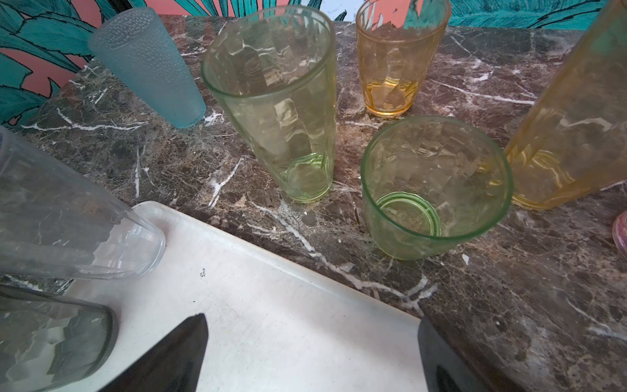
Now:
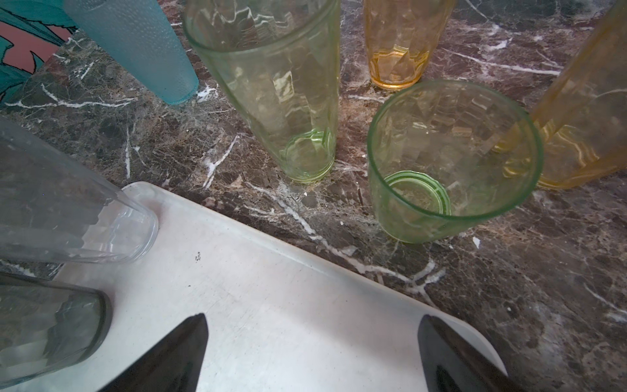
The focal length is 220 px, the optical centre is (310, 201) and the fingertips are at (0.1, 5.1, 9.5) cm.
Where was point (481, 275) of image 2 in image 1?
[470, 290]
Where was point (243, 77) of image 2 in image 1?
[248, 104]
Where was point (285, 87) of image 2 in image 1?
[286, 112]
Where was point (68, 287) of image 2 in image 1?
[77, 302]
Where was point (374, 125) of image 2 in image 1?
[368, 153]
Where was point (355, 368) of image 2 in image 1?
[354, 380]
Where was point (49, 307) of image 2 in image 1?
[58, 321]
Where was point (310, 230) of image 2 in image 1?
[310, 247]
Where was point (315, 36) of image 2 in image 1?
[314, 80]
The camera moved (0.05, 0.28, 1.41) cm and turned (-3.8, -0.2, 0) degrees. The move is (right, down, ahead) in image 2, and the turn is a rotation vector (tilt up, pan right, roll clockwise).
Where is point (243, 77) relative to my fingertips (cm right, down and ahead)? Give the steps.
Same point in image 1: (248, 104)
Lens distortion: small
Without the rotation = (248, 104) rotated by (3.8, 0.2, 0) degrees = (247, 86)
Shift in y = 86 - 77 = 9 px, too small to triangulate
Estimated depth ≈ 11.2 cm
Right of the camera ≈ -3.4 cm
Down from the camera ≈ -5.9 cm
Offset = (right, down, depth) - fingertips = (-3.4, -5.9, 11.2) - (0.1, 5.1, 9.5) = (-3.5, -11.0, 1.7) cm
Between the fingers? no
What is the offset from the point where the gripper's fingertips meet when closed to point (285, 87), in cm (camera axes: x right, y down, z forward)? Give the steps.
Same point in image 1: (286, 112)
Lens distortion: small
Without the rotation = (286, 112) rotated by (3.8, 0.2, 0) degrees = (286, 95)
Shift in y = 95 - 87 = 8 px, too small to triangulate
Estimated depth ≈ 12.0 cm
Right of the camera ≈ -1.3 cm
Down from the camera ≈ -5.8 cm
Offset = (right, down, depth) - fingertips = (-1.3, -5.8, 12.0) - (0.1, 5.1, 9.5) = (-1.4, -10.9, 2.5) cm
Between the fingers? no
